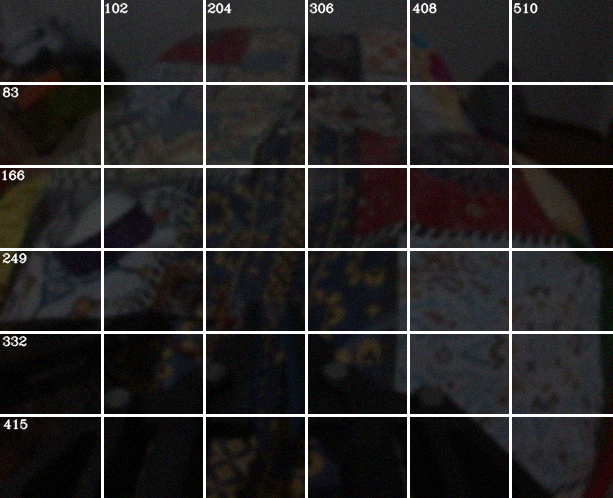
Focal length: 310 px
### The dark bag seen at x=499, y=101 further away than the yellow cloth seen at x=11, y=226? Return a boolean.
true

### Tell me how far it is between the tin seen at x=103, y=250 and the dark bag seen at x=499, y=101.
1.487 m

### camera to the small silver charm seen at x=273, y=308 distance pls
0.193 m

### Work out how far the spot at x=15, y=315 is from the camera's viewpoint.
0.185 m

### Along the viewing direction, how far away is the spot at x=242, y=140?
0.298 m

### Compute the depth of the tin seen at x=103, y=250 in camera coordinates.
0.224 m

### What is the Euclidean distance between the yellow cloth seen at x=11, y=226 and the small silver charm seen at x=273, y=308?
0.595 m

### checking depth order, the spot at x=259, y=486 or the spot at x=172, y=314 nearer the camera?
the spot at x=259, y=486

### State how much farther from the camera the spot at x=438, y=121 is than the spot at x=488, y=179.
0.259 m

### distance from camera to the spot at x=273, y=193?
0.260 m

